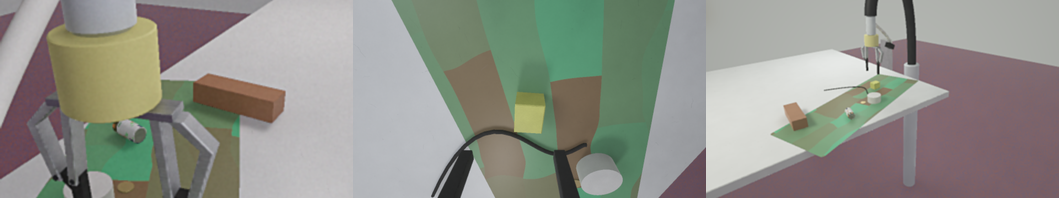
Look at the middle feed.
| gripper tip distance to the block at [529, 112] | 1.9 in |
